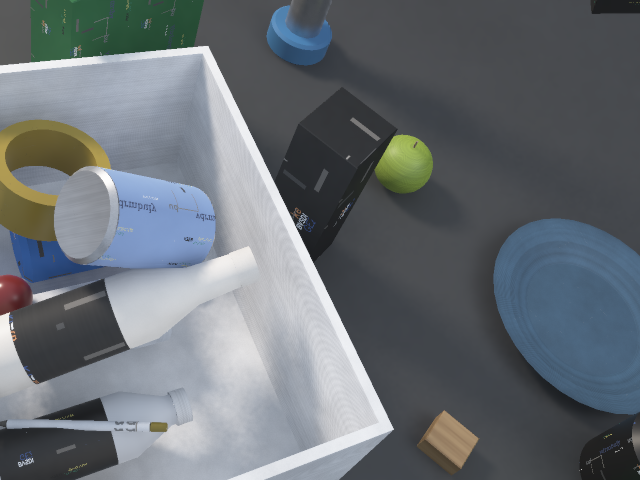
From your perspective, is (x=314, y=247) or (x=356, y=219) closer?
(x=314, y=247)

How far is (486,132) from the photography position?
3.433 ft

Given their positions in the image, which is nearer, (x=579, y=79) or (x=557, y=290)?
(x=557, y=290)

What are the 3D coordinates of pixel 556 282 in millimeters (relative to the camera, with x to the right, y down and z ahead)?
(287, 52, 930)

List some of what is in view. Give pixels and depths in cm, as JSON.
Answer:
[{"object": "bottle", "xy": [110, 317], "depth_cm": 58.1}, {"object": "pen", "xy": [87, 425], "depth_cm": 60.6}]

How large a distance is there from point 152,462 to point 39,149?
11.76 inches

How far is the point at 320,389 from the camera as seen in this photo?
2.140 ft

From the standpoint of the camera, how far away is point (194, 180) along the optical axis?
822 millimetres

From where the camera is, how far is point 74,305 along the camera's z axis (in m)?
0.582

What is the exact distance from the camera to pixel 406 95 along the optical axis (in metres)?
1.039

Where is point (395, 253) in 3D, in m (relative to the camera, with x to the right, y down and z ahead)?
(0.087, 0.016, 0.885)

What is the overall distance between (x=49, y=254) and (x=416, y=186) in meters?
0.424

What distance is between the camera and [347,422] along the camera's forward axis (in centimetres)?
62.0

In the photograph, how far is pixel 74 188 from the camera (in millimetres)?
576

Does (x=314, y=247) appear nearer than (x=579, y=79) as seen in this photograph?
Yes

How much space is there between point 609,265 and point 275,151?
44.2 centimetres

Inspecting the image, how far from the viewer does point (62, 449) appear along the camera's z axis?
59.8cm

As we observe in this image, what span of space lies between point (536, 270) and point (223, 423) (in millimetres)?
435
